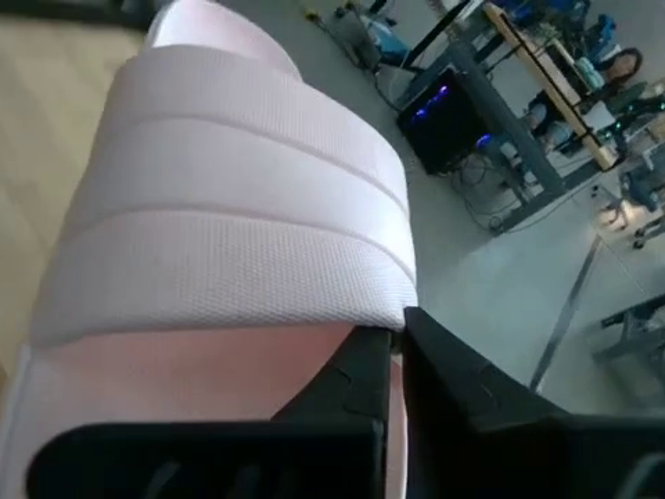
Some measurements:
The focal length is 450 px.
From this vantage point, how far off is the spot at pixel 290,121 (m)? approximately 0.12 meters
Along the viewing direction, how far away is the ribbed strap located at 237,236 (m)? approximately 0.10 meters
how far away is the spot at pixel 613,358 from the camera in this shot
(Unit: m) approximately 3.33 meters
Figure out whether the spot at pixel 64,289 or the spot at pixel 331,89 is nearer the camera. the spot at pixel 64,289
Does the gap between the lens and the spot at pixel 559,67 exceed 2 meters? yes
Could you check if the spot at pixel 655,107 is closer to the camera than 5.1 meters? yes
